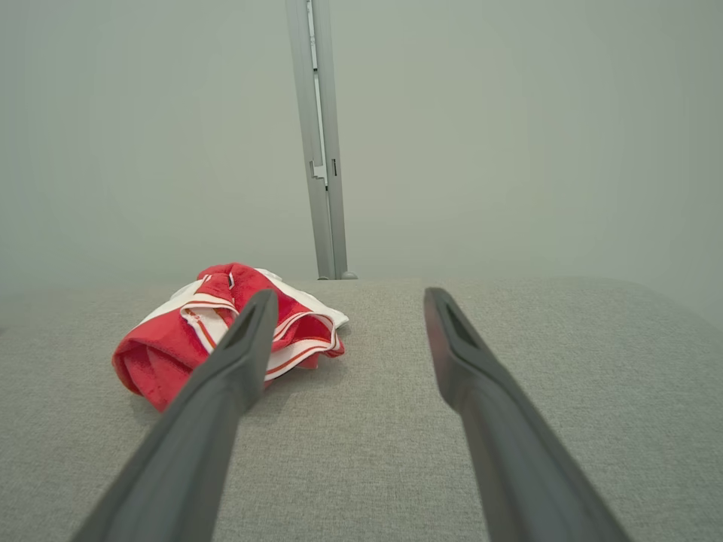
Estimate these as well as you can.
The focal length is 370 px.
Less than 20cm between the lens and the garment seen at (x=178, y=347)? No
Less than 20cm between the lens and pixel (x=631, y=441)? No
Less than 100cm between the lens and pixel (x=676, y=166)? Yes
Less than 95cm between the lens and pixel (x=591, y=149)? Yes
